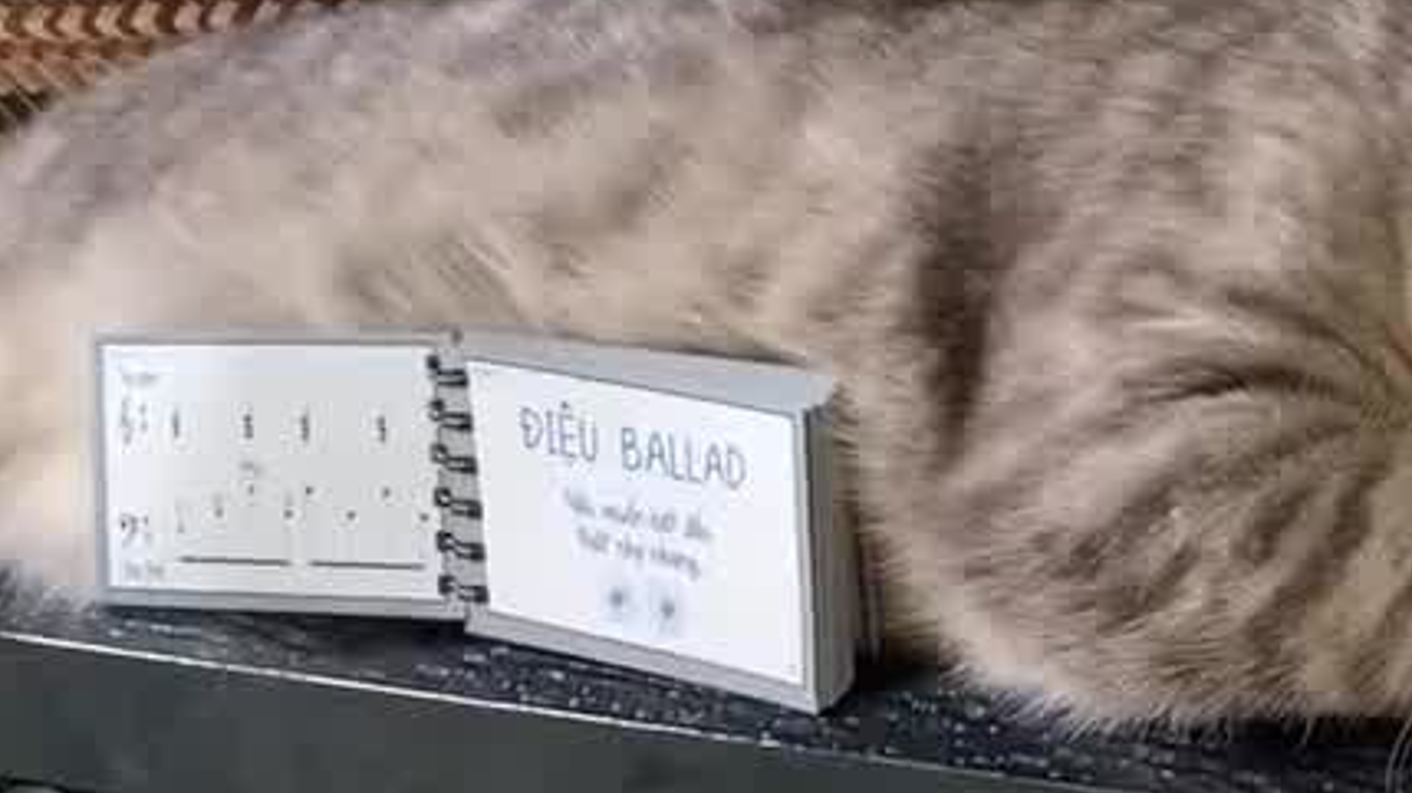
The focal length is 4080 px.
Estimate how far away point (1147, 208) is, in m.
0.715
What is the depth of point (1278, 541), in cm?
67.8
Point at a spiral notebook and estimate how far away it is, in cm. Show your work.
Pixel: (492, 491)
Opposite edges: (97, 442), (844, 541)
Span in the image = sqrt((844 - 97)^2 + (541 - 442)^2) = 754 px
Physical span ≈ 13.2 cm
Distance from the camera = focal length * physical span / span in the image = 4080 * 13.2 / 754 = 71.4 cm
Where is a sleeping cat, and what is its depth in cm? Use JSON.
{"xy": [1064, 337], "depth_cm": 71.6}
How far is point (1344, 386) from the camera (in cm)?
71.3
